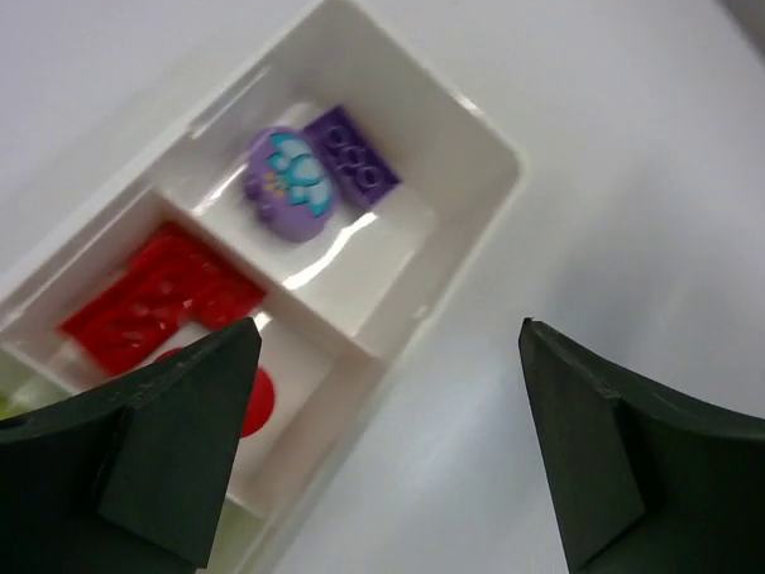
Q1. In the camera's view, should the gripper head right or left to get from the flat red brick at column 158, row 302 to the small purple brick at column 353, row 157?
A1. Right

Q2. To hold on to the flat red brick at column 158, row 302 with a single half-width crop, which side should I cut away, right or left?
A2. Right

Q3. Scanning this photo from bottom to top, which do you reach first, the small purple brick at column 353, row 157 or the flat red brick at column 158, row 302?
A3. The flat red brick

